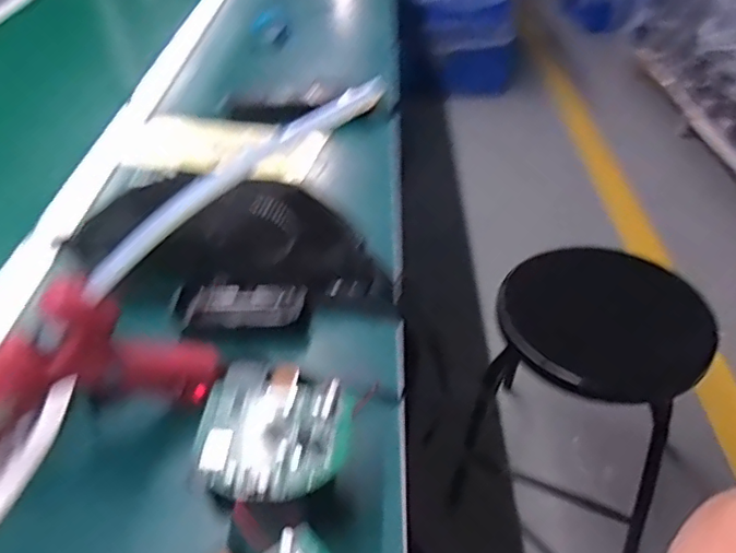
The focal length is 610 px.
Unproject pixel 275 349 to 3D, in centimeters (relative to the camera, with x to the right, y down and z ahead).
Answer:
(-7.6, 6.0, 50.5)

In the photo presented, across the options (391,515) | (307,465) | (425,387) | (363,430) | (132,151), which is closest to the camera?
(307,465)

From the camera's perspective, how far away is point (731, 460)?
1.250m

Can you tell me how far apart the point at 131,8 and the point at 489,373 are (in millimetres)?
1860

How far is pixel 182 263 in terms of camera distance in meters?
0.551

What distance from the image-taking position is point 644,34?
8.180ft

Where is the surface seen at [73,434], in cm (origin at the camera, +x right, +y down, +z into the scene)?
(-21.7, 11.6, 45.0)

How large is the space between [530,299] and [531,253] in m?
0.948

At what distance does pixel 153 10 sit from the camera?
7.284 ft

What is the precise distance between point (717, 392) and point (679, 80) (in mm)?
1380

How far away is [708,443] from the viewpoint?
1260 mm

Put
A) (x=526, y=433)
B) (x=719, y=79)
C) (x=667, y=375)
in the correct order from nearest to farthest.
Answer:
(x=667, y=375) < (x=526, y=433) < (x=719, y=79)

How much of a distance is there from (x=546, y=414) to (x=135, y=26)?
186.3cm

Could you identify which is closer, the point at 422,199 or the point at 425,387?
the point at 425,387

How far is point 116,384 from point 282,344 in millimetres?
136

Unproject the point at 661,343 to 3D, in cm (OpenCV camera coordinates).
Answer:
(44.2, 10.1, 92.0)

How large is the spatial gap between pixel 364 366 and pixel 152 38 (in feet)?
6.805

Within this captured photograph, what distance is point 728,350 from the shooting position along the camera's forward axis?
1.808 m

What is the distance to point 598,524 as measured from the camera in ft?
3.653

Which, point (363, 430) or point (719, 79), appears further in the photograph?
point (719, 79)

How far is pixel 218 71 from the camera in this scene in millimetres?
1060

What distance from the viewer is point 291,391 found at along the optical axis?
394 mm

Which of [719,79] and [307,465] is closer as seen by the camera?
[307,465]
